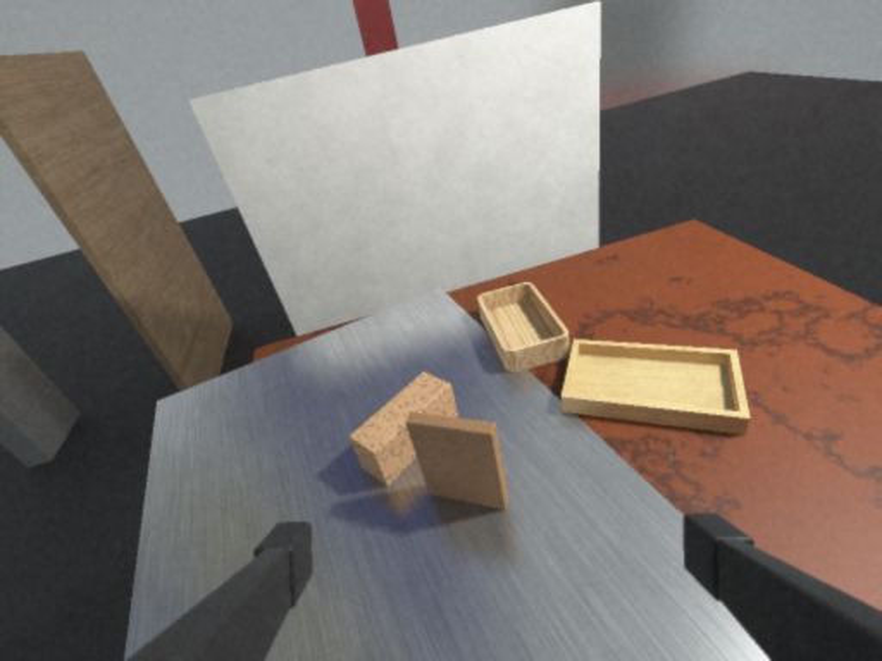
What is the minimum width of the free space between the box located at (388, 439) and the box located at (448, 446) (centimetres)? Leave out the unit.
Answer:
3.0
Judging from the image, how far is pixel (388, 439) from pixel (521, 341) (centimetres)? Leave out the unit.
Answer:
19.3
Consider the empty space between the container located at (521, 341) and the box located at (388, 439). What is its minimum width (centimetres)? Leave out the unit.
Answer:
7.4
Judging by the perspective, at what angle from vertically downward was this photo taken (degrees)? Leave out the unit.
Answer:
55
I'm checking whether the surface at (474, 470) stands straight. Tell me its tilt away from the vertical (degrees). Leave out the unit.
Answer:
0
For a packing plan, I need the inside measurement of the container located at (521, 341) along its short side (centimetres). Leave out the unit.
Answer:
5.9
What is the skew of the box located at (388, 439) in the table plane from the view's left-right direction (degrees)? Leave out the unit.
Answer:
48
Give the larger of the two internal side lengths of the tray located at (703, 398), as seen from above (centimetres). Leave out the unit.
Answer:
12.5
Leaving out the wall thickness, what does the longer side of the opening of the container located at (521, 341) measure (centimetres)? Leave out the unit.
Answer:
10.9
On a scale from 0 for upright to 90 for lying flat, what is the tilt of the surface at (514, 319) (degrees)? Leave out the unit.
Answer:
90
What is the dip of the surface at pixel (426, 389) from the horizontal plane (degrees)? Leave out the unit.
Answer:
1
